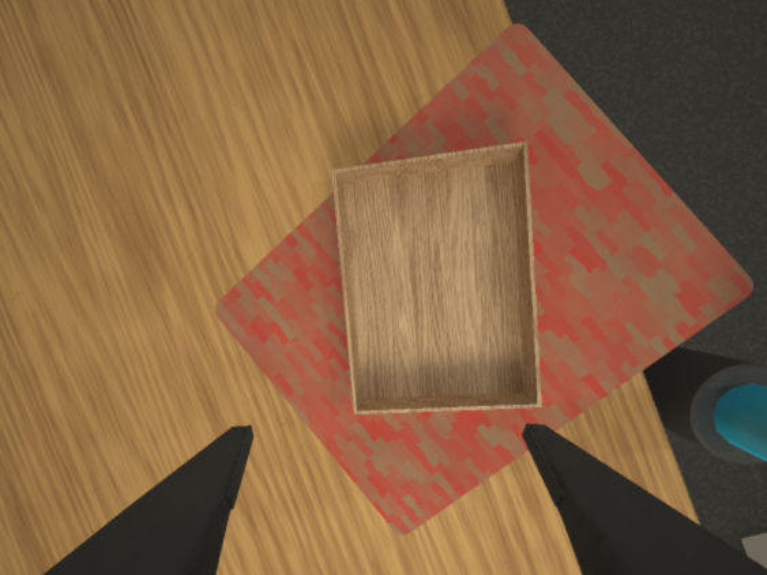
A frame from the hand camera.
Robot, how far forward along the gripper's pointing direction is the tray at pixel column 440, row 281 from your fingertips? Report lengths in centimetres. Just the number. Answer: 24.8
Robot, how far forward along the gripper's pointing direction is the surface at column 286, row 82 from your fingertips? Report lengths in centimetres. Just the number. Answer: 37.1
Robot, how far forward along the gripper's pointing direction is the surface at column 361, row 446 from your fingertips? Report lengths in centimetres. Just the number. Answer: 17.6
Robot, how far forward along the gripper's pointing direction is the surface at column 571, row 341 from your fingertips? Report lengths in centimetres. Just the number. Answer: 20.4
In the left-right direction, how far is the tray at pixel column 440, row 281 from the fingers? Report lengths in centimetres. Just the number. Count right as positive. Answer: 7.5
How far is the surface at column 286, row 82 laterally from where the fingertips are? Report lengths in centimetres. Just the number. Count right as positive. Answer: -7.9
